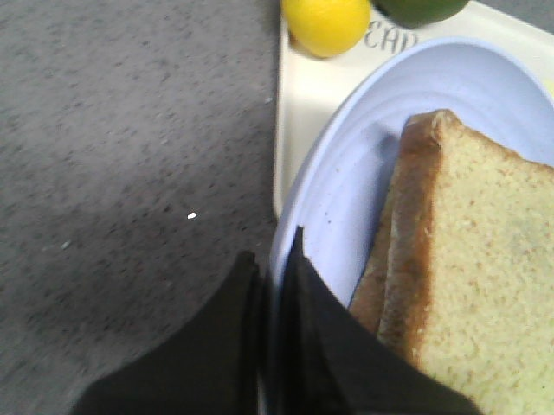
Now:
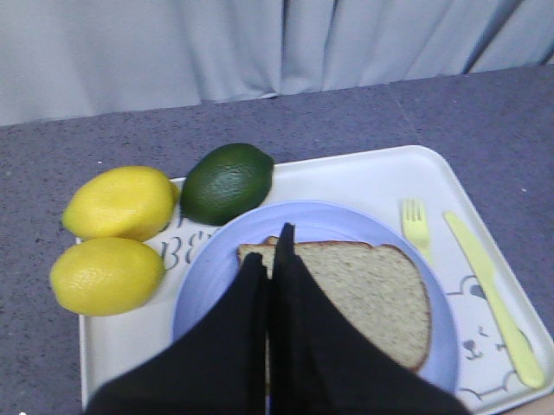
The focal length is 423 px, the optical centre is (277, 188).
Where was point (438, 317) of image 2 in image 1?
out of view
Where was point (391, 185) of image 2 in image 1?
[530, 65]
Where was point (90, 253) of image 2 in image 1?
out of view
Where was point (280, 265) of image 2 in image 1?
on the gripper
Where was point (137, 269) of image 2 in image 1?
[354, 16]
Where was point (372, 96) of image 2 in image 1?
out of view
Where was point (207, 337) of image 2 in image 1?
on the gripper
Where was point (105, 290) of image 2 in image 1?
[331, 18]
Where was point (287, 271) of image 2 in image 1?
on the gripper
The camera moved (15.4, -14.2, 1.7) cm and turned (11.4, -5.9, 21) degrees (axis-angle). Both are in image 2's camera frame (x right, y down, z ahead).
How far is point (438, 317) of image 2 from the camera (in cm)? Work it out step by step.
Same point in image 1: out of view, so can't triangulate
Depth ≈ 34.8 cm
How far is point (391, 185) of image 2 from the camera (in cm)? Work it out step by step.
Same point in image 1: (530, 65)
Lens distortion: small
With the camera's turn undone = (530, 65) rotated by (-11.4, 5.9, -21) degrees = (527, 57)
Parallax in x = 527 - 391 = 136 px
Pixels from centre = 527 - 277 = 250 px
Depth = (focal length * move right - pixels from centre * move ahead) / parallax = (423 * 15.4 - 250 * 1.7) / 136 = (6514.2 - 425) / 136 = 6089.2 / 136 = 44.8 cm
